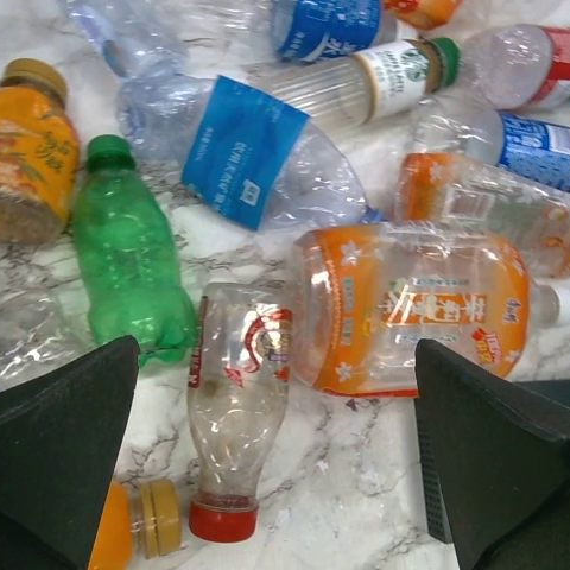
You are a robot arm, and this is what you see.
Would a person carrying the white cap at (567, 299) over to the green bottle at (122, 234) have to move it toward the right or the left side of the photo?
left
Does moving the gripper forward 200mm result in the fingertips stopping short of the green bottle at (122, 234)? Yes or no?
No.
